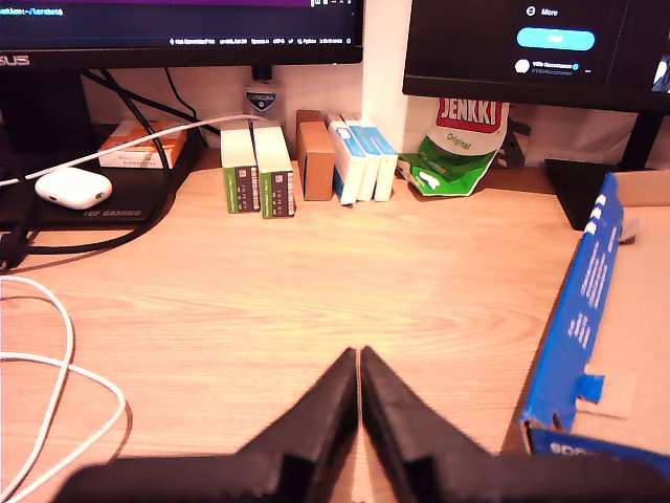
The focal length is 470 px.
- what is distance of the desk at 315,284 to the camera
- 14.7 inches from the camera.
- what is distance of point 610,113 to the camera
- 22.5 inches from the camera.
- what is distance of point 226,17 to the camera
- 17.7 inches from the camera.
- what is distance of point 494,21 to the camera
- 16.9 inches from the camera.
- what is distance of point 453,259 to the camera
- 16.4 inches from the camera.
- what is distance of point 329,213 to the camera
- 18.9 inches from the camera.
